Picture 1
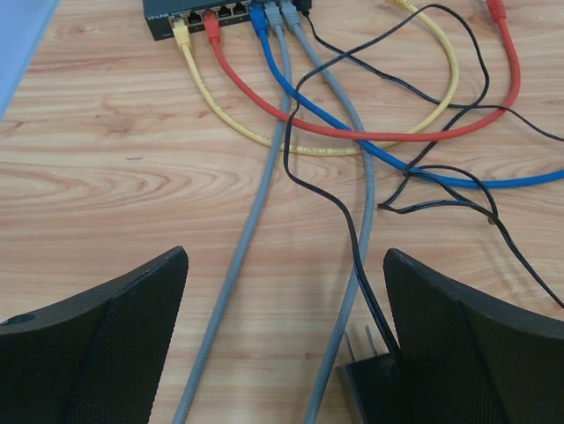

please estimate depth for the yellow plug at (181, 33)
Somewhere near 30.9 cm.
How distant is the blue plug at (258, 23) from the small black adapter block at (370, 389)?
Looks like 31.1 cm.
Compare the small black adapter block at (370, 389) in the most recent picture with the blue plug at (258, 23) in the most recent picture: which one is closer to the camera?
The small black adapter block is closest.
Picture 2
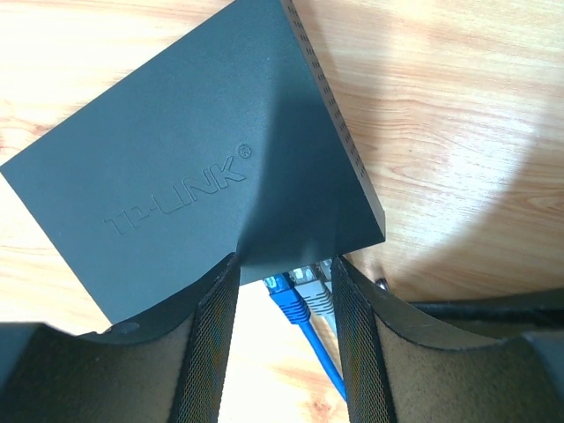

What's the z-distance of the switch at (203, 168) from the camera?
Looks like 13.7 cm.
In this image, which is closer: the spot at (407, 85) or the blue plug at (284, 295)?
Pretty sure it's the spot at (407, 85).
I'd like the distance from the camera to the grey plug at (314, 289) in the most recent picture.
15.9 cm.
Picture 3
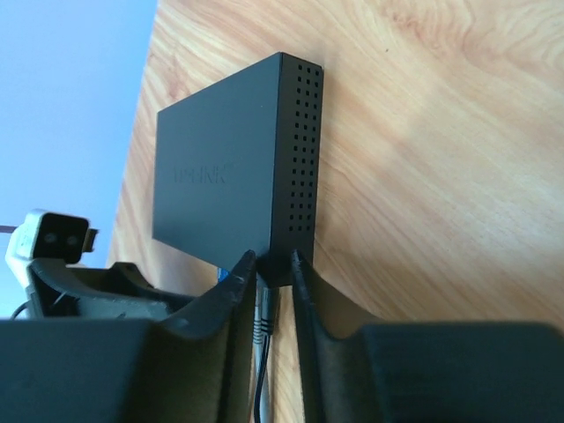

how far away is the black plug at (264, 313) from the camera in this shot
Its depth is about 16.6 cm.
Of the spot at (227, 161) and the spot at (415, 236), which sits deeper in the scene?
That would be the spot at (227, 161).
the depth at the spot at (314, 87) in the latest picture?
The depth is 15.0 cm.
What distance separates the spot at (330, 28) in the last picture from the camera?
15.2 cm.
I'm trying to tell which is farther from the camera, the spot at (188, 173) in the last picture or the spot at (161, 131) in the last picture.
The spot at (161, 131) in the last picture.
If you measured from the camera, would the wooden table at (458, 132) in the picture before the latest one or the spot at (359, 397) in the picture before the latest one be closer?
That would be the spot at (359, 397) in the picture before the latest one.
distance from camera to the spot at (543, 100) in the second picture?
Around 12.1 cm.
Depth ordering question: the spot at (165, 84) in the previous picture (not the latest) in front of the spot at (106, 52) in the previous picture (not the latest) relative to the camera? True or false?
true
